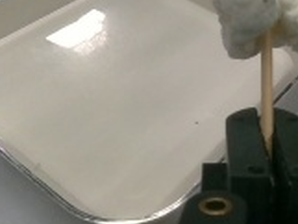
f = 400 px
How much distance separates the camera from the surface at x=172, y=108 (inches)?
Close to 7.5 in.
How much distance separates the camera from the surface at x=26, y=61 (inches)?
Close to 8.6 in.
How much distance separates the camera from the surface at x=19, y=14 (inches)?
Close to 9.2 in.
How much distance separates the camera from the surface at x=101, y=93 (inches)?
Close to 7.9 in.
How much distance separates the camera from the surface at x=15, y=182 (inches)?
Close to 6.8 in.
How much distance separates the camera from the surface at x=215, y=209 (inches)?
Close to 2.8 in.
